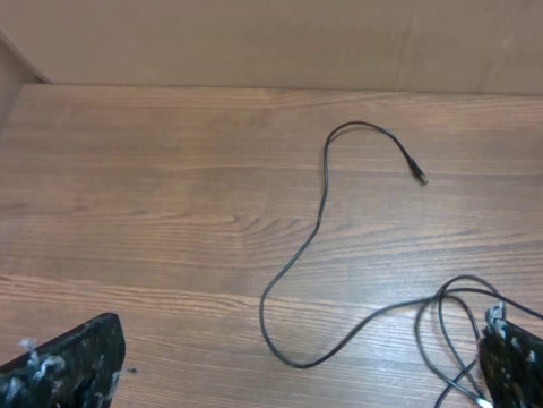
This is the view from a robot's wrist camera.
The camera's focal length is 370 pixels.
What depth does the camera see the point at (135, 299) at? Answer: roughly 22.3 in
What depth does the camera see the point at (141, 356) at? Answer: roughly 21.0 in
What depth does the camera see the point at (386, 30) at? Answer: roughly 21.1 in
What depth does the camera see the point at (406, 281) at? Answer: roughly 20.3 in
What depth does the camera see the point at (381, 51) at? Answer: roughly 22.5 in
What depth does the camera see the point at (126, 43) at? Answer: roughly 25.5 in
